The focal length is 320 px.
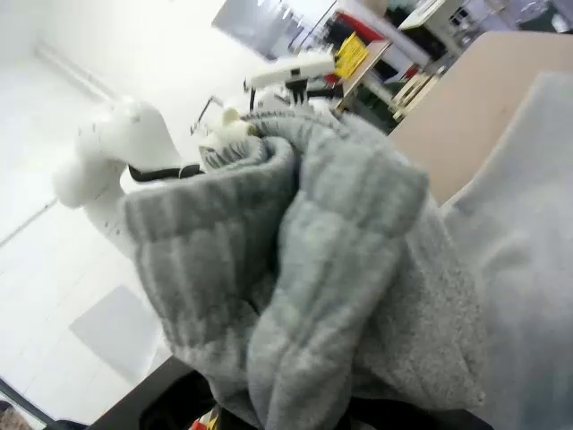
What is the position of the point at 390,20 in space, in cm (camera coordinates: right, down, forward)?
(124.4, -241.6, 322.8)

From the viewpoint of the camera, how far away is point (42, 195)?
112.00 inches

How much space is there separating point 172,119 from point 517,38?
431.2cm

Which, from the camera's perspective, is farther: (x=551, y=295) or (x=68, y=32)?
(x=68, y=32)

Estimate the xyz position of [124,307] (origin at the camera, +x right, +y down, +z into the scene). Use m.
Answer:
(-0.598, 0.314, 1.065)

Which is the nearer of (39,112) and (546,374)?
(546,374)

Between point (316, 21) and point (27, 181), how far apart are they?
161.32 inches

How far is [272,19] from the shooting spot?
448.5cm

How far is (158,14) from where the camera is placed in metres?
3.49

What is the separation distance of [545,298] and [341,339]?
200 millimetres

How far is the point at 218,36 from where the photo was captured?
142.99 inches

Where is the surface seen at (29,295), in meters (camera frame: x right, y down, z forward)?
(-2.328, 0.660, 2.235)

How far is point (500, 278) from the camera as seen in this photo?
0.22 metres

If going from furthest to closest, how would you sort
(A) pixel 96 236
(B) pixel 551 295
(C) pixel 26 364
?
(A) pixel 96 236 > (C) pixel 26 364 > (B) pixel 551 295

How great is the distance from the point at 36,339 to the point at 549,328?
124.09 inches

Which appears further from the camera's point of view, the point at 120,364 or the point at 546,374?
the point at 120,364

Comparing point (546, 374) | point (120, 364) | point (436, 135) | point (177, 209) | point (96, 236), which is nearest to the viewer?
point (177, 209)

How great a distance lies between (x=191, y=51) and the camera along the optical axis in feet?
12.20

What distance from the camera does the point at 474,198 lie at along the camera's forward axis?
31.1 centimetres

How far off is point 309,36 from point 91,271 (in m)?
3.92

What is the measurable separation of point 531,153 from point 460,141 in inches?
5.81

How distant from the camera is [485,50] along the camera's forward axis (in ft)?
1.54

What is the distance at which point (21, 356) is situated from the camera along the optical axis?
1.87m
